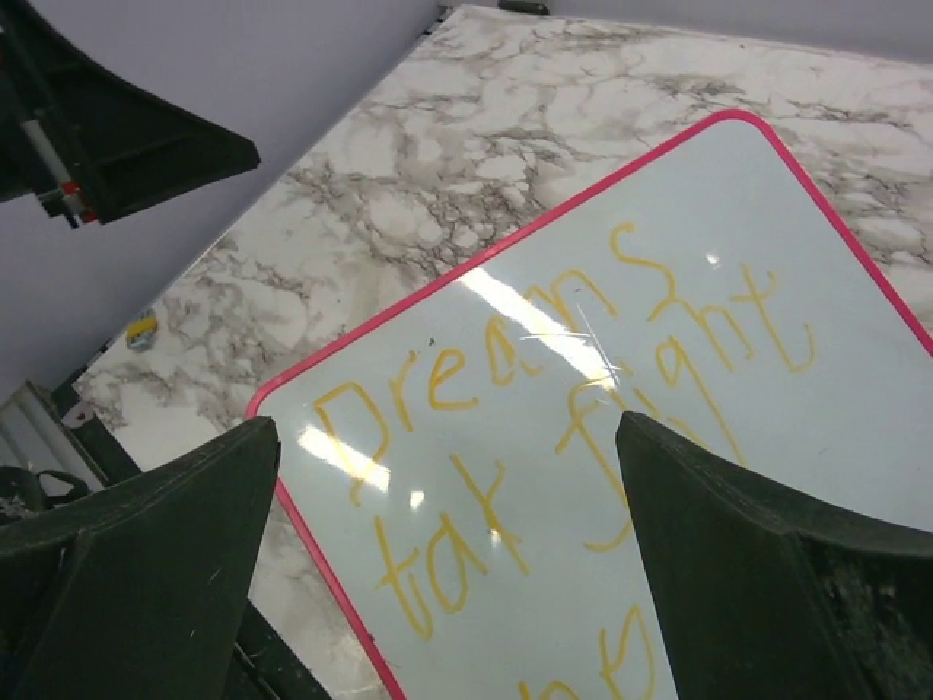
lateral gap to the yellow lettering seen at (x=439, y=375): left by 1.0cm
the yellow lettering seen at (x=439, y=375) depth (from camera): 31.2cm
